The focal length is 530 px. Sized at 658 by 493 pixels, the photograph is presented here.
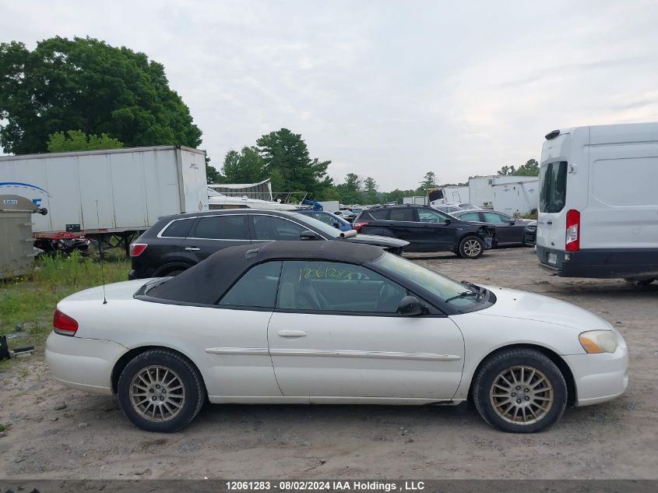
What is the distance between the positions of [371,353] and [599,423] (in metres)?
1.85

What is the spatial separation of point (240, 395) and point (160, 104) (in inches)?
1659

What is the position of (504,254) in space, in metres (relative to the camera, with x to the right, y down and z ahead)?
(5.51, 0.24, 16.66)

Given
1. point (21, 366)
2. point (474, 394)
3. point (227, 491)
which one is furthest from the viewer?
point (21, 366)

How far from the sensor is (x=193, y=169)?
57.5ft

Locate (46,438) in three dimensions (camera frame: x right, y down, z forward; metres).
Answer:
(-2.23, 1.52, 4.20)

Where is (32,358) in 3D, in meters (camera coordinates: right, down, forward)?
(-3.53, 1.33, 6.33)

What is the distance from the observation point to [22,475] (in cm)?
362

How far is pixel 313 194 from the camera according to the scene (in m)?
71.6

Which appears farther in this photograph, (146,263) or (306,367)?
(146,263)

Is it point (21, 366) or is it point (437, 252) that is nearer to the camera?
point (21, 366)

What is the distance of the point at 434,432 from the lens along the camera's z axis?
159 inches

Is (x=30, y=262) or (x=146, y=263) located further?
(x=30, y=262)

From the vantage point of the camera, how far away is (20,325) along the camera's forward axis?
779 cm

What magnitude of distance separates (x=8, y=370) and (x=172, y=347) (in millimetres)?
3020

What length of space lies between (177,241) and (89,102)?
1434 inches

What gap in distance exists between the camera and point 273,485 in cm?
338

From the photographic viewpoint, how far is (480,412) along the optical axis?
4.00 metres

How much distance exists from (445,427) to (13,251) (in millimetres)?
11033

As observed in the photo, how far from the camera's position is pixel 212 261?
15.1ft

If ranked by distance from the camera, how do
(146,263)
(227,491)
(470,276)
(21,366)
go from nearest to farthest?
(227,491)
(21,366)
(146,263)
(470,276)

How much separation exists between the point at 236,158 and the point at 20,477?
250ft

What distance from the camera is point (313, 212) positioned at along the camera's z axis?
57.2ft
